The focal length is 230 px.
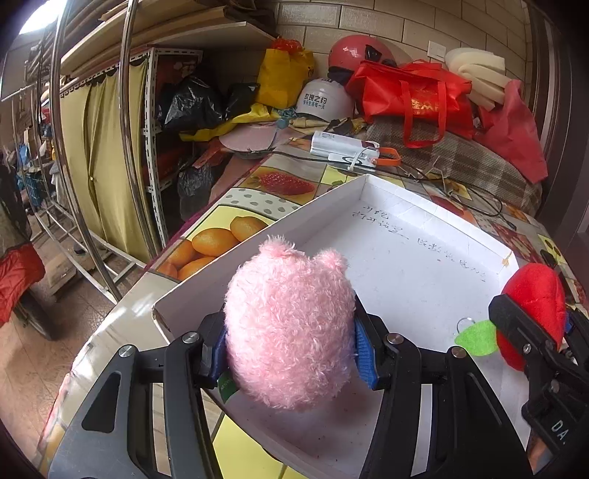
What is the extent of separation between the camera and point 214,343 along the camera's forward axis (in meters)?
0.074

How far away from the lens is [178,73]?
0.642 meters

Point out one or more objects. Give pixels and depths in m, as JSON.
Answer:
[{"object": "white box", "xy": [423, 265], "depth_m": 0.213}, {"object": "pink plush", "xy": [289, 331], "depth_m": 0.074}]

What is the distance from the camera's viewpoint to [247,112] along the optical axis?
27.38 inches

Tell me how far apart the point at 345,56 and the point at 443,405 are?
847 mm

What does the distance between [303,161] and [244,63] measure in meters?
0.789

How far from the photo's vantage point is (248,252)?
0.153 metres

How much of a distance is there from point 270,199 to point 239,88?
648mm

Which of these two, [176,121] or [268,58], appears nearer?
[268,58]

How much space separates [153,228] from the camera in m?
0.868

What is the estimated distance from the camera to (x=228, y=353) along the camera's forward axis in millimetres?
79

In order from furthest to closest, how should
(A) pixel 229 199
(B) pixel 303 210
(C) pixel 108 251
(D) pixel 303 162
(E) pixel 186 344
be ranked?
(C) pixel 108 251 > (D) pixel 303 162 > (A) pixel 229 199 > (B) pixel 303 210 > (E) pixel 186 344

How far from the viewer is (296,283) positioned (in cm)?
8.5

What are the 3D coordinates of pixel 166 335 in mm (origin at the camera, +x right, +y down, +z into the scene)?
(-62, 46, 93)

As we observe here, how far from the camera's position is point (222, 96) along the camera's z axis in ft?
2.266

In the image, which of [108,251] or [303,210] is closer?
[303,210]

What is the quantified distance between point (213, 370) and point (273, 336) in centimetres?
2.5

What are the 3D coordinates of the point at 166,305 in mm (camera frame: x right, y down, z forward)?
(-68, 35, 106)
